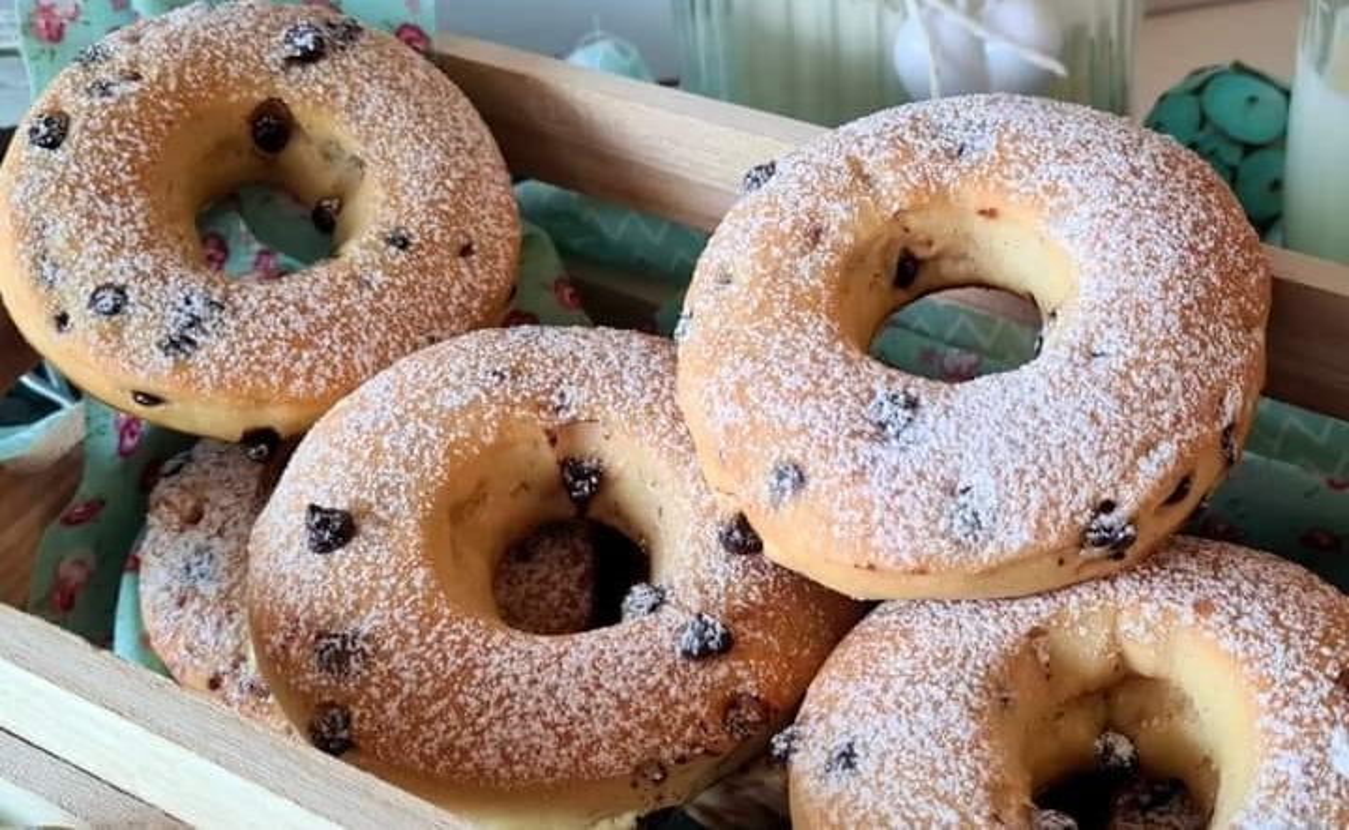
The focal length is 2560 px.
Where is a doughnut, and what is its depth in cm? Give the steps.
Pixel: (1003, 433)
Edge pixels: (682, 405), (1267, 287)
Apparent size = sqrt((1267 - 682)^2 + (405 - 287)^2) = 597 px
True size ≈ 9.2 cm
Distance from the camera = focal length * true size / apparent size = 2560 * 9.2 / 597 = 39.5 cm
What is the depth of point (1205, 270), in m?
0.400
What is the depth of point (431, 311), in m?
0.450
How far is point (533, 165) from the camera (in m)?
0.512
